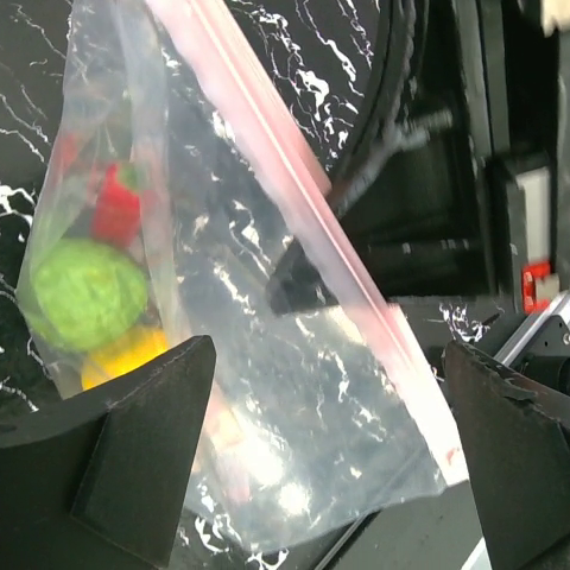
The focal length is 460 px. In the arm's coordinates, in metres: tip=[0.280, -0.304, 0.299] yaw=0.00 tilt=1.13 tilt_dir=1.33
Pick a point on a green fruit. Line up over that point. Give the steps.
Green fruit: at (89, 287)
Spot straight below the gripper: (181, 369)
Offset right in the picture ≈ -0.075 m
Offset up in the picture ≈ 0.046 m
Picture right, in the arm's axes = (cos(yaw), sin(yaw)) = (cos(0.00), sin(0.00)) = (1.000, 0.000)
Picture up, in the arm's axes = (-sin(yaw), cos(yaw)) = (0.000, 1.000)
Move = offset right * picture right + offset up * picture up = -0.075 * (1.000, 0.000) + 0.046 * (0.000, 1.000) = (-0.075, 0.046) m
Target = tip + move = (0.280, -0.304) + (-0.075, 0.046) = (0.205, -0.258) m
Length of the move = sqrt((-0.075)^2 + 0.046^2) = 0.088 m
Lined up before moving (within 0.02 m)? 0.088 >= 0.02, so no
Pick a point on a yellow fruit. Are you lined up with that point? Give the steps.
Yellow fruit: at (141, 343)
Spot straight below the gripper: (181, 369)
Offset right in the picture ≈ -0.039 m
Offset up in the picture ≈ 0.016 m
Picture right, in the arm's axes = (cos(yaw), sin(yaw)) = (cos(0.00), sin(0.00)) = (1.000, 0.000)
Picture up, in the arm's axes = (-sin(yaw), cos(yaw)) = (0.000, 1.000)
Move = offset right * picture right + offset up * picture up = -0.039 * (1.000, 0.000) + 0.016 * (0.000, 1.000) = (-0.039, 0.016) m
Target = tip + move = (0.280, -0.304) + (-0.039, 0.016) = (0.241, -0.288) m
Length of the move = sqrt((-0.039)^2 + 0.016^2) = 0.042 m
Lined up (within 0.02 m)? 0.042 >= 0.02, so no
